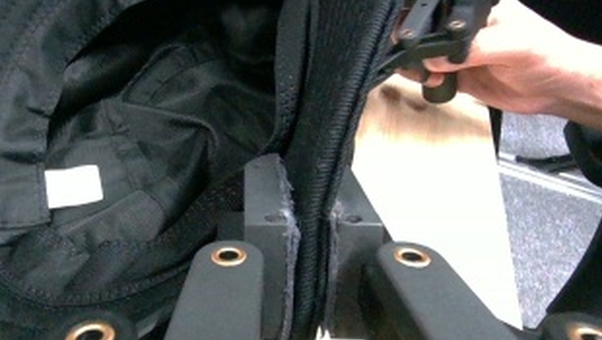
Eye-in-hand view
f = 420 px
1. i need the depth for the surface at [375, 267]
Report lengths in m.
0.072 m
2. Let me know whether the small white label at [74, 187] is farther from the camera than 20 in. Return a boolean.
False
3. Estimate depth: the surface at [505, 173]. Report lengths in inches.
56.4 in
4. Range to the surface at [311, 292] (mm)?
82 mm
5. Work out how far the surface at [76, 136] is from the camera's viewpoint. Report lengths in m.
0.246 m
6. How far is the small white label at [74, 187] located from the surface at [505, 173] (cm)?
143.8 cm
